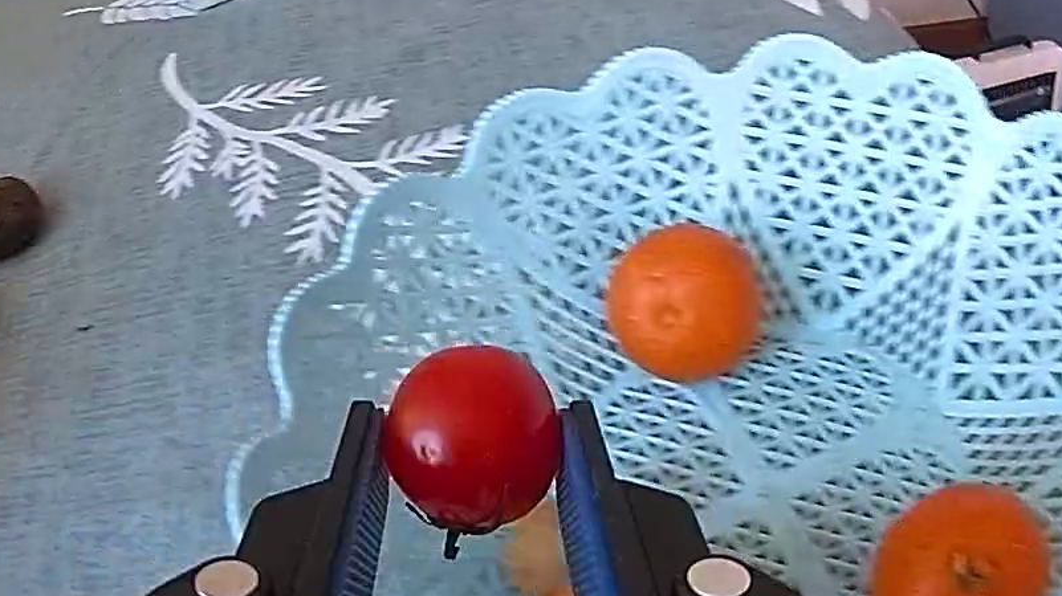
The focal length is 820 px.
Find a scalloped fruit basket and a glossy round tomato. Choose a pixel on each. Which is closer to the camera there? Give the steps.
Scalloped fruit basket: at (939, 204), depth: about 19.0 cm
Glossy round tomato: at (471, 437), depth: about 10.9 cm
Depths: 10.9 < 19.0
Closer: glossy round tomato
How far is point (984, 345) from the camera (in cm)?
17.5
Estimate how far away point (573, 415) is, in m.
0.12
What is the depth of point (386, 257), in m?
0.20
